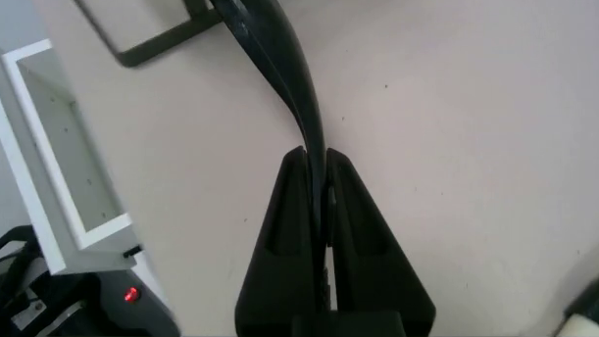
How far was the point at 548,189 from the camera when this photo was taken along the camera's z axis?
0.174 metres

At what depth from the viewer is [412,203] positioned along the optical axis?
0.161 metres

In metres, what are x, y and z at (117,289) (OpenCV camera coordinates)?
(-0.376, 0.249, 0.634)

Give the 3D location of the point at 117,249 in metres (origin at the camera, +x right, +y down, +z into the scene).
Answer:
(-0.273, 0.121, 0.462)

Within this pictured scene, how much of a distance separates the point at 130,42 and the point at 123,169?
0.069 metres

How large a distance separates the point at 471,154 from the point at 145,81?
179mm

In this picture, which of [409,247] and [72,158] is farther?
[72,158]

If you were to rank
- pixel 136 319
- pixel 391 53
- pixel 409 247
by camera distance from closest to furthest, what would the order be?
pixel 409 247
pixel 391 53
pixel 136 319

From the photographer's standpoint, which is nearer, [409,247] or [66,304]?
[409,247]

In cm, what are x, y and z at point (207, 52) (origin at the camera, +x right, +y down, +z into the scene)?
(-5.1, -6.4, 17.2)

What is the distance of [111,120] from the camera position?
155mm

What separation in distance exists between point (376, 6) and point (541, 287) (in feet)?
0.591

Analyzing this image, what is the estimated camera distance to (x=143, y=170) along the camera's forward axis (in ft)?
0.490

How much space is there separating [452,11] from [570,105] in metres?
0.092

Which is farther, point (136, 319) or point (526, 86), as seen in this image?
point (136, 319)

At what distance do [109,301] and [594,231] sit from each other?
76.3 centimetres

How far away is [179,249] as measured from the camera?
141 mm

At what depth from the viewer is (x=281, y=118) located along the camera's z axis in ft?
0.545

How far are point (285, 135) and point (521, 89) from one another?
0.485ft

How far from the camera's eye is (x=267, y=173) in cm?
15.6

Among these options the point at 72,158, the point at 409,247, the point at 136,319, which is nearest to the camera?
the point at 409,247

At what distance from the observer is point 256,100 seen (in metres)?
0.167

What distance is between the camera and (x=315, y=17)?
0.620 feet
